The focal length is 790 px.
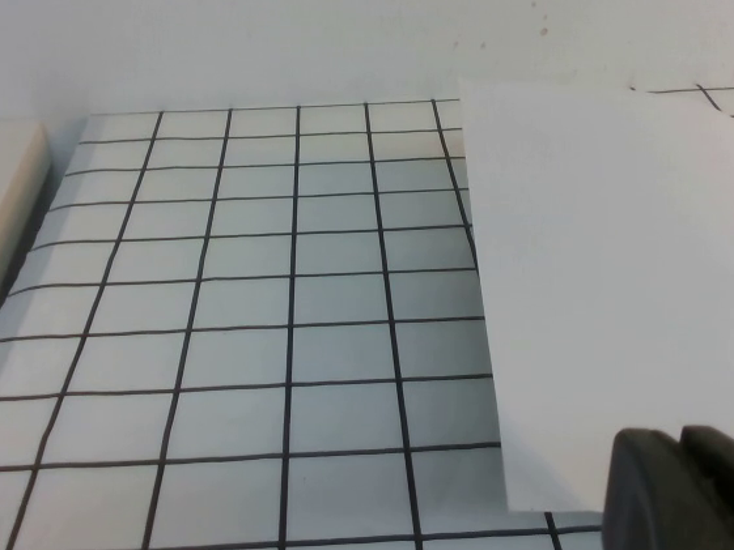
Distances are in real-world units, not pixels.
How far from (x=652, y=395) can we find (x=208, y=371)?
190 mm

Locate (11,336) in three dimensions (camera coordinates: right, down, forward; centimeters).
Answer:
(-17.1, 3.0, 38.2)

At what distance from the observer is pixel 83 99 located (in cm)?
55.5

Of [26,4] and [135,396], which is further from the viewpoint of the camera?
[26,4]

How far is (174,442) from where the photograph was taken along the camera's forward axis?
0.33 meters

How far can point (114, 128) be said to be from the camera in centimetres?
54.7

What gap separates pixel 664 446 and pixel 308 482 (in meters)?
0.23

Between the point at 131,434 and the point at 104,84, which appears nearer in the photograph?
the point at 131,434

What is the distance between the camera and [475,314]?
389 millimetres

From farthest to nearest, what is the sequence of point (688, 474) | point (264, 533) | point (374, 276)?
point (374, 276) > point (264, 533) > point (688, 474)

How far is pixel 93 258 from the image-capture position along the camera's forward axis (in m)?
0.43

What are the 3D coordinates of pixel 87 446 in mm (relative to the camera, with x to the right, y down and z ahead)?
(-116, 71, 327)

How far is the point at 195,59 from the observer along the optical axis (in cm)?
54.6

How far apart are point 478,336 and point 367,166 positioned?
0.17m

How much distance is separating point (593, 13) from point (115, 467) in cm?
43.3

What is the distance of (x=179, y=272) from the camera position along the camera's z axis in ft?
1.38

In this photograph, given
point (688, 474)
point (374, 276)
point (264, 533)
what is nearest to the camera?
point (688, 474)

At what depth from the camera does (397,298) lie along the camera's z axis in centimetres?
40.1

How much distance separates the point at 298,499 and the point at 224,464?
0.04 meters

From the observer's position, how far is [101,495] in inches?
12.10

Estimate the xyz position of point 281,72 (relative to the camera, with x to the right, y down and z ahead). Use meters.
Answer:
(-0.060, -0.142, 0.557)

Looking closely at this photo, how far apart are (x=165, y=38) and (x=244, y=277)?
0.21m

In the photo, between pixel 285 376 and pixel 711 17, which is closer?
pixel 285 376
